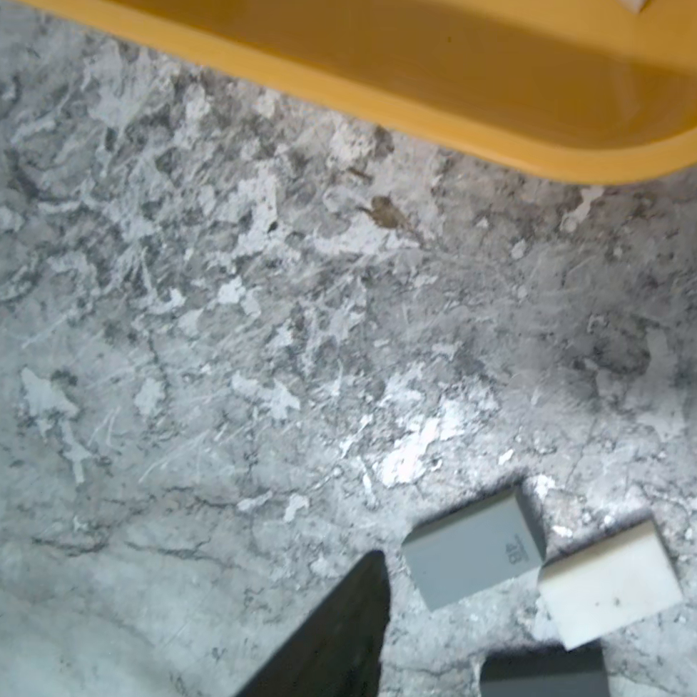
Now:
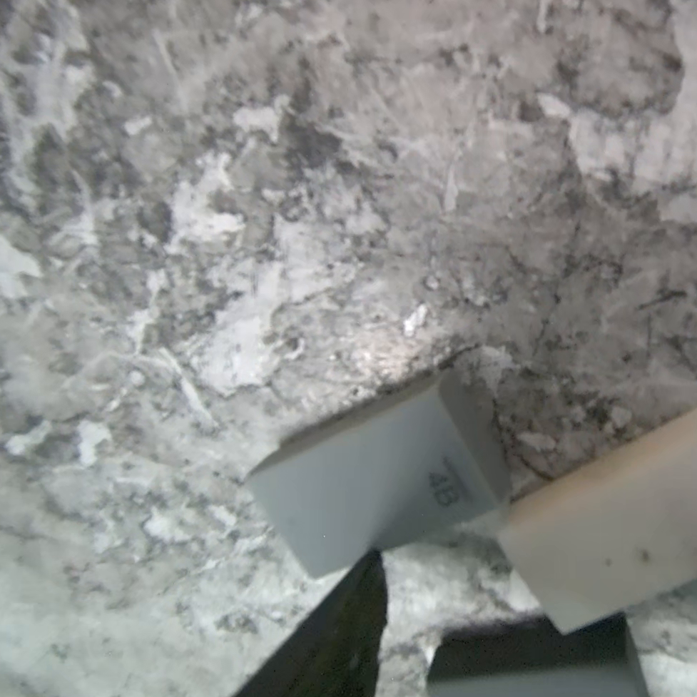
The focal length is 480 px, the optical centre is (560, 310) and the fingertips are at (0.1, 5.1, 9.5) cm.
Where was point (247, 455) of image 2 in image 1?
[391, 524]
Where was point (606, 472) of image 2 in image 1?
[599, 552]
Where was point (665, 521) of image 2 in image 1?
[630, 582]
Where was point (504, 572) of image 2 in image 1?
[532, 613]
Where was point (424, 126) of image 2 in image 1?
[527, 364]
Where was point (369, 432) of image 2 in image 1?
[478, 517]
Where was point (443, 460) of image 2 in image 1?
[515, 536]
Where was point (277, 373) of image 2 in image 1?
[422, 477]
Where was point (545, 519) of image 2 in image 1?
[565, 575]
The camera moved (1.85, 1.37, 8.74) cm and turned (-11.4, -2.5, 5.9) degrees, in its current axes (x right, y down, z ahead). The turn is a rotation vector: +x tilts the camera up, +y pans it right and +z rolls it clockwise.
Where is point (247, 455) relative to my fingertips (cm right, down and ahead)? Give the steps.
Same point in image 1: (391, 524)
Lens distortion: small
With the camera's turn undone = (391, 524) rotated by (11.4, 2.5, -5.9) degrees = (441, 429)
Shift in x = 441 - 247 = 194 px
Pixels from centre = 441 - 560 = -119 px
Depth = (focal length * move right - pixels from centre * move ahead) / shift = (480 * 1.85 - (-119) * 8.74) / 194 = (888 - (-1040.06)) / 194 = 1928.06 / 194 = 9.9 cm
Right of the camera: about -6.5 cm
Down from the camera: about 2.8 cm
Offset = (right, down, depth) - fingertips = (-6.5, 2.8, 9.9) - (0.1, 5.1, 9.5) = (-6.6, -2.3, 0.4) cm
Is that point where the fingertips would close? no
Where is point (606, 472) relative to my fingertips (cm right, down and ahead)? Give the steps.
Same point in image 1: (599, 552)
Lens distortion: small, but non-square pixels can throw off triangulation
Estimated depth: about 8.6 cm
Right of the camera: about 0.8 cm
Down from the camera: about 2.7 cm
Offset = (right, down, depth) - fingertips = (0.8, 2.7, 8.6) - (0.1, 5.1, 9.5) = (0.7, -2.4, -0.9) cm
Is that point where the fingertips would close? no
